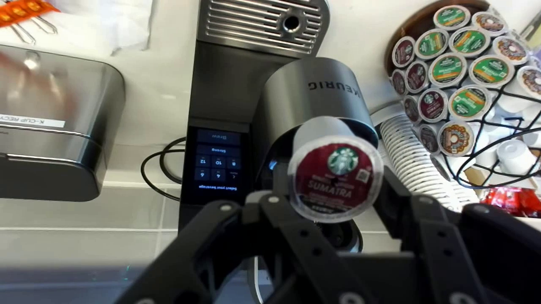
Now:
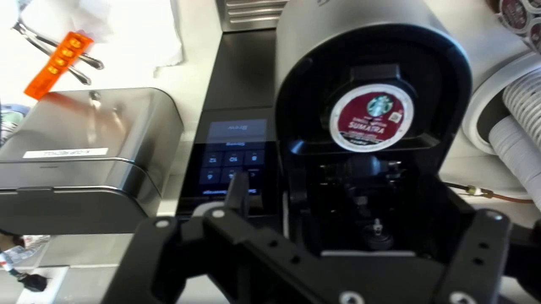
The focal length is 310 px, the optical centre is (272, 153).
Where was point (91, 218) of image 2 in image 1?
[37, 185]
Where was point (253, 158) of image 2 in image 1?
[233, 163]
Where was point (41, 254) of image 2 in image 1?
out of view
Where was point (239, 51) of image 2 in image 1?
[213, 63]
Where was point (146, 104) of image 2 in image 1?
[98, 79]
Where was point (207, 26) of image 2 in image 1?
[176, 27]
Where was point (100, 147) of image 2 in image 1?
[56, 120]
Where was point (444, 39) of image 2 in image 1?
[370, 130]
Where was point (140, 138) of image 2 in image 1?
[94, 113]
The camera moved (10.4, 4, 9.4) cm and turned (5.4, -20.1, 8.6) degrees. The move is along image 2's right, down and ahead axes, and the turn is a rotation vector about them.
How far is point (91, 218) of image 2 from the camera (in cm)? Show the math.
Match in image 1: (37, 185)
Lens distortion: small
Corrected for the turn = (37, 185) rotated by (-5.4, 20.1, -8.6) degrees = (182, 230)
Parallax in x = 182 - 91 = 91 px
Pixels from centre = 182 - 272 = -90 px
Depth = (focal length * move right - pixels from centre * move ahead) / parallax = (310 * 10.4 - (-90) * 9.4) / 91 = (3224 - (-846)) / 91 = 4070 / 91 = 44.7 cm
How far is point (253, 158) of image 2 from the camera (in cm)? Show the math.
Match in image 1: (233, 163)
Lens distortion: small
Corrected for the turn = (233, 163) rotated by (-5.4, 20.1, -8.6) degrees = (347, 191)
Parallax in x = 347 - 253 = 94 px
Pixels from centre = 347 - 272 = 75 px
Depth = (focal length * move right - pixels from centre * move ahead) / parallax = (310 * 10.4 - 75 * 9.4) / 94 = (3224 - 705) / 94 = 2519 / 94 = 26.8 cm
